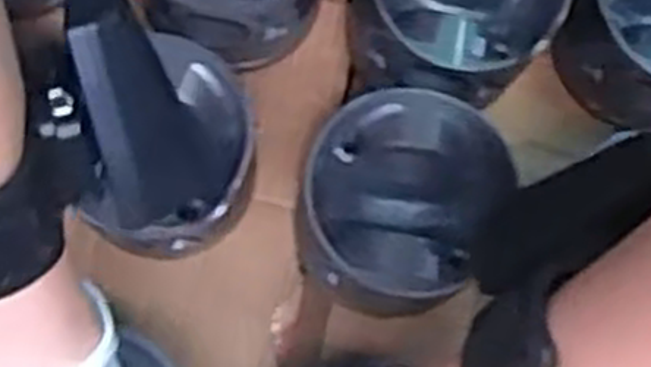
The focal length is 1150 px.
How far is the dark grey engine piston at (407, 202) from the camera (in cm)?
51.8
